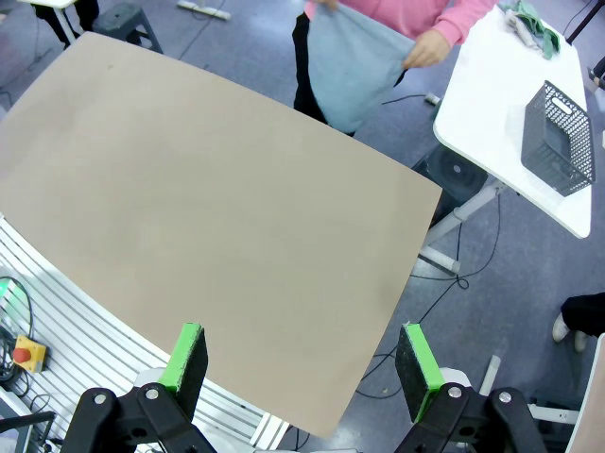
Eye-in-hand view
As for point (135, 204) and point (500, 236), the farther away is point (500, 236).
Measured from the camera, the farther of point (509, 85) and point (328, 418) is point (509, 85).
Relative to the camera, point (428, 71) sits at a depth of 2.071 metres.
